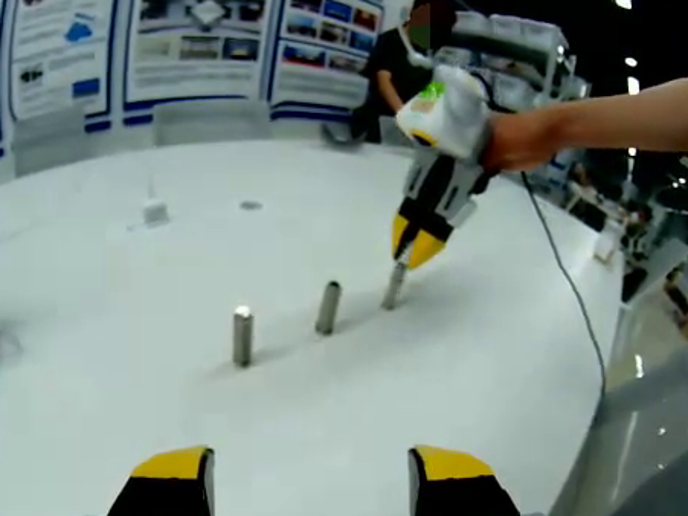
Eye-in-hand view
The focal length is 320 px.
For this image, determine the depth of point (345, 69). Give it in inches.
Somewhere near 93.3 inches.

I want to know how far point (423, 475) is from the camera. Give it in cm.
I'd say 7.8 centimeters.

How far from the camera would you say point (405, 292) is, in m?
Around 0.411 meters.

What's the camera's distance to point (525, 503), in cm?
Looks like 18.1 centimeters.

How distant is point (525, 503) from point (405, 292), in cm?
Looks like 28.7 centimeters.

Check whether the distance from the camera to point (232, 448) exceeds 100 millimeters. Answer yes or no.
Yes.

